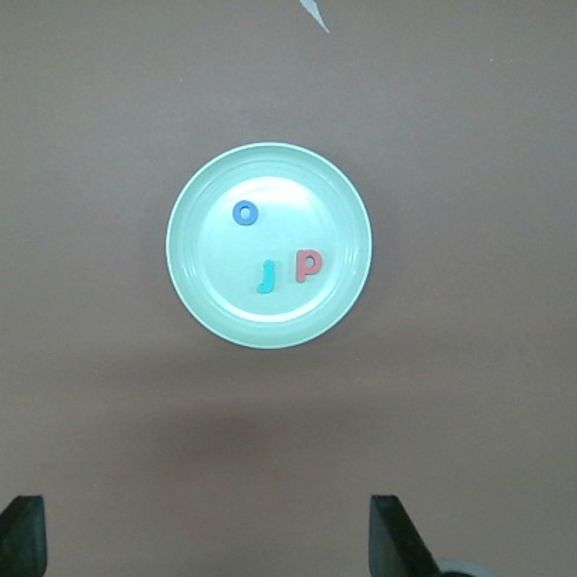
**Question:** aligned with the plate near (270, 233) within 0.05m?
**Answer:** no

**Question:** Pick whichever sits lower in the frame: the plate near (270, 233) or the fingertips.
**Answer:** the fingertips

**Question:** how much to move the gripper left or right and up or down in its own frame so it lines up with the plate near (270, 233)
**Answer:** right by 0.035m and up by 0.094m

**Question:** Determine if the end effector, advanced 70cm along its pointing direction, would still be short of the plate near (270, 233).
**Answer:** no

